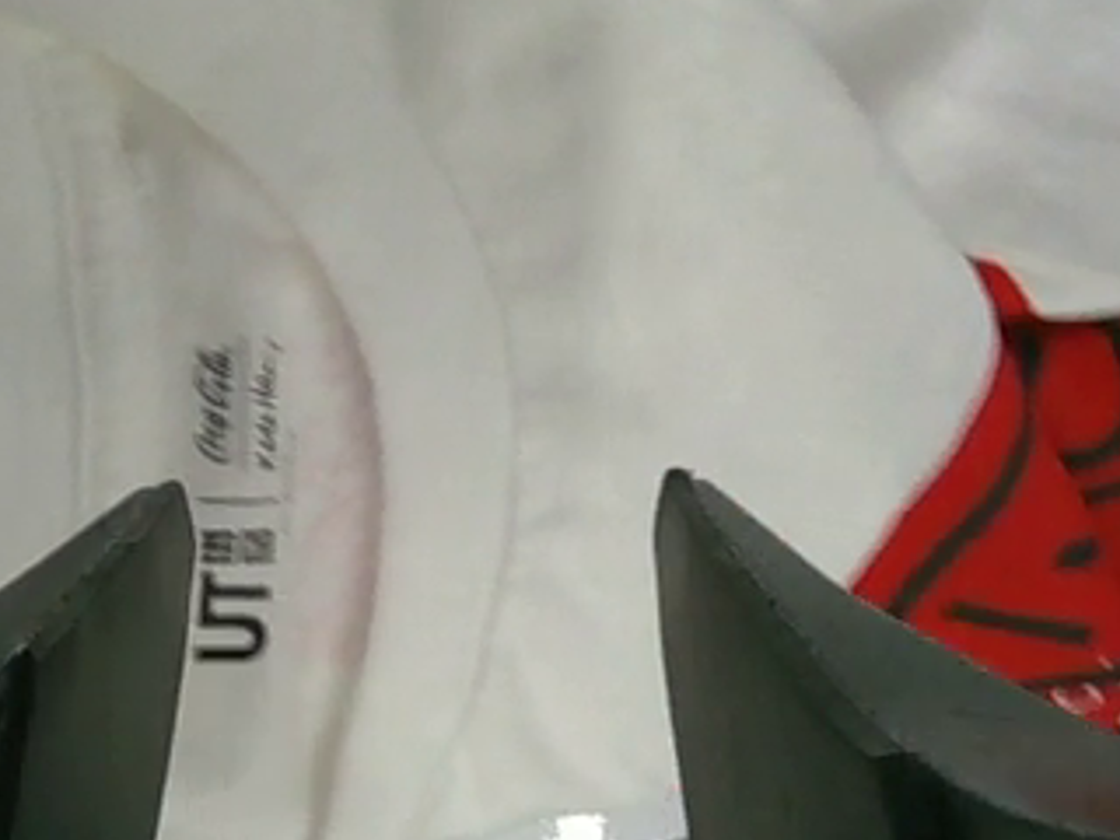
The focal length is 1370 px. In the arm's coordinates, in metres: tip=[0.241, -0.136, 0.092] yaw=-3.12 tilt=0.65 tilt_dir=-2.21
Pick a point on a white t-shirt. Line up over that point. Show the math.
White t-shirt: pixel (393, 26)
Going straight down, the gripper lands at: (219, 309)
Error right in the image ≈ 0.030 m
Error up in the image ≈ 0.040 m
Image right, in the arm's axes = (cos(yaw), sin(yaw)) = (cos(-3.12), sin(-3.12)) = (-1.000, -0.022)
Image up, in the arm's axes = (-sin(yaw), cos(yaw)) = (0.022, -1.000)
Move = error right × image right + error up × image up = 0.030 × (-1.000, -0.022) + 0.040 × (0.022, -1.000) = (-0.029, -0.041) m
New position = tip + move = (0.241, -0.136) + (-0.029, -0.041) = (0.212, -0.177) m
Length of the move = √((-0.029)² + (-0.041)²) = 0.050 m
Already lined up (within 0.02 m)? 0.050 ≥ 0.02, so no
